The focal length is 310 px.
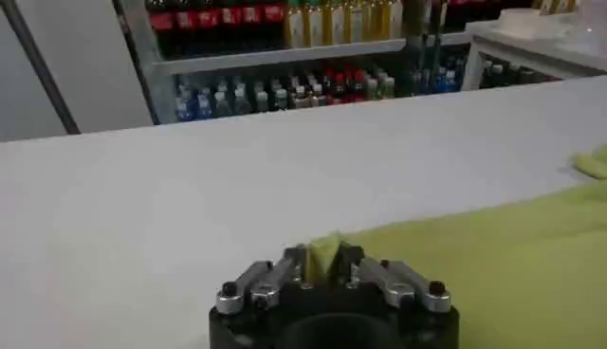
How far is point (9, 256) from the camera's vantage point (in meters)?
0.257

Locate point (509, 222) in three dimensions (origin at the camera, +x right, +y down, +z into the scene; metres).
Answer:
(0.166, 0.035, 0.252)

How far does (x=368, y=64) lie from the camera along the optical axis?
53.52 inches

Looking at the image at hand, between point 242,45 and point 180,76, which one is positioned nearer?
point 242,45

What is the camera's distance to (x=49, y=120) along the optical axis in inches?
64.39

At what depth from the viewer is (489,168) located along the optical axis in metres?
0.324

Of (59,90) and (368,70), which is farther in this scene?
(59,90)

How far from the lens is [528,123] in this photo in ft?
1.315

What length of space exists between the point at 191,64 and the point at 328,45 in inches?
19.05

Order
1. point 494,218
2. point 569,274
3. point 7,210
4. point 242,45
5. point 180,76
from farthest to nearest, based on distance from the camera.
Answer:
point 180,76 → point 242,45 → point 7,210 → point 494,218 → point 569,274

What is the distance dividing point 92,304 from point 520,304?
28.3cm

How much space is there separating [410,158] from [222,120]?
0.267 meters

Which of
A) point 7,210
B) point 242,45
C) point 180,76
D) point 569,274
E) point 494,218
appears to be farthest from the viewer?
point 180,76

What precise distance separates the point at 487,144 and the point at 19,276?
464mm

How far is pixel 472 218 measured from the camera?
256mm

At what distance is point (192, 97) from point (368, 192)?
1086mm

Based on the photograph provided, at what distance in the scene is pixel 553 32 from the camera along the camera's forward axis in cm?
83.1

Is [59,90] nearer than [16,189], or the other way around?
[16,189]

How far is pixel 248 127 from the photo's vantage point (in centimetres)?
43.3

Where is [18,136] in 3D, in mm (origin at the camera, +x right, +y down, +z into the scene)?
(-1514, -225, 1645)

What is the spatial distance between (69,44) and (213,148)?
1.585 metres

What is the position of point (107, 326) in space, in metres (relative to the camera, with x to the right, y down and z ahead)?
(-0.127, 0.095, 0.200)

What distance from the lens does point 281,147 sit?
38.4 centimetres
